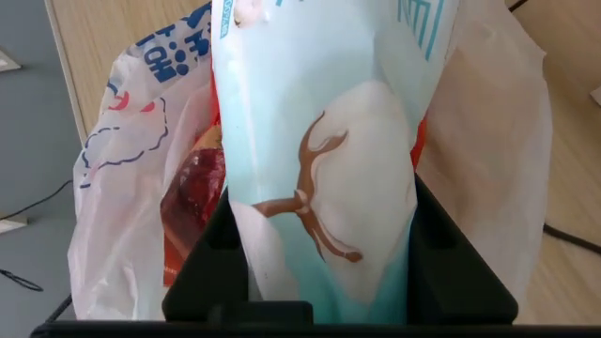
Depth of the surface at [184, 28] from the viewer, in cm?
23.0 cm

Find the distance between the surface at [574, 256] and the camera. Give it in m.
0.236 m

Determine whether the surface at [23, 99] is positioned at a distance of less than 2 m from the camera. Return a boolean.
True

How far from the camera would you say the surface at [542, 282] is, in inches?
8.8 in

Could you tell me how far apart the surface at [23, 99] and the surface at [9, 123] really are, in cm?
10.3 cm

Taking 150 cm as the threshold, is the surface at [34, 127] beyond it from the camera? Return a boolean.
False

